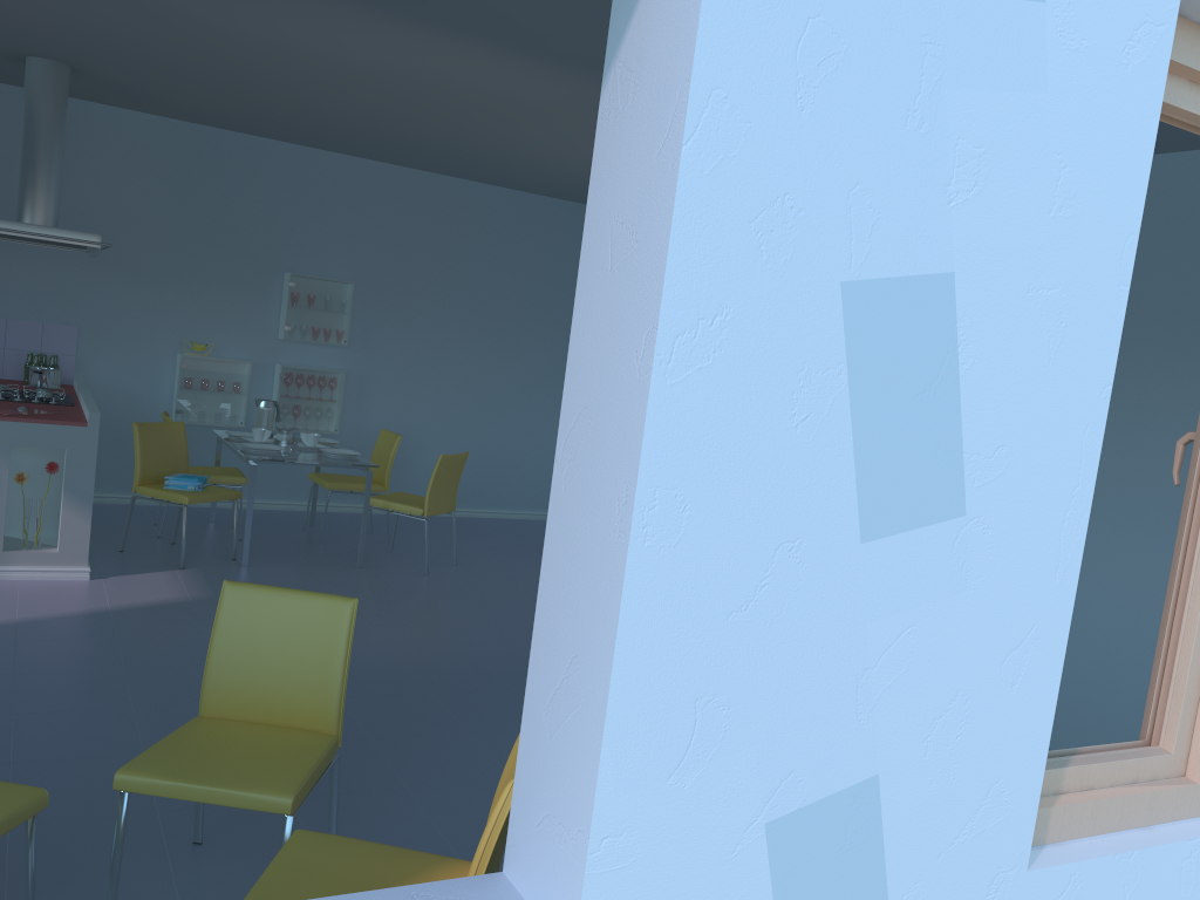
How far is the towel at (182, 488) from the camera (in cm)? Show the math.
Edge pixels: (164, 487), (204, 488)
Real size ≈ 21.2 cm
Size in pixels = √((204 - 164)² + (488 - 487)²) = 40 px
Focal length ≈ 1040 px
Distance = focal length · real size / size in pixels = 1040 · 21.2 / 40 = 551.2 cm
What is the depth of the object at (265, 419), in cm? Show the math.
Edge pixels: (270, 399), (267, 438)
Real size ≈ 24.4 cm
Size in pixels = √((270 - 267)² + (438 - 399)²) = 39 px
Distance = focal length · real size / size in pixels = 1040 · 24.4 / 39 = 650.7 cm
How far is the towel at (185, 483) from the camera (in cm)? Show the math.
Edge pixels: (164, 482), (205, 485)
Real size ≈ 22.1 cm
Size in pixels = √((205 - 164)² + (485 - 482)²) = 41 px
Distance = focal length · real size / size in pixels = 1040 · 22.1 / 41 = 560.6 cm
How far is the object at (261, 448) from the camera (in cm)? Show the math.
Edge pixels: (240, 446), (290, 449)
Real size ≈ 28.3 cm
Size in pixels = √((290 - 240)² + (449 - 446)²) = 50 px
Distance = focal length · real size / size in pixels = 1040 · 28.3 / 50 = 588.6 cm
